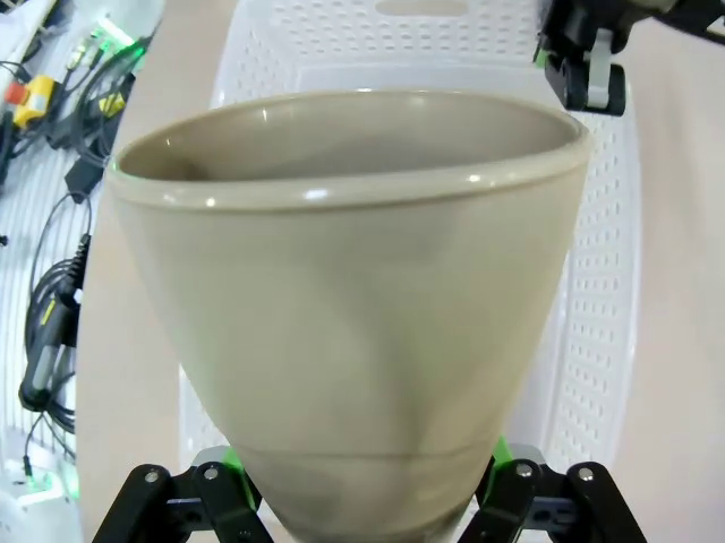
Which is farther out, point [64, 522] or point [197, 515]?
A. point [64, 522]
B. point [197, 515]
A.
Report the depth value at point [662, 497].
A. 20.5 cm
B. 11.3 cm
A.
Say the depth of point [642, 182].
A. 23.4 cm
B. 16.5 cm
A.
What distance is point [660, 279] from the camera at?
A. 22.5 cm
B. 49.4 cm
A.
Judging from the image, how far is point [642, 182] from point [537, 401]?
A. 34.2 cm
B. 16.8 cm
B.
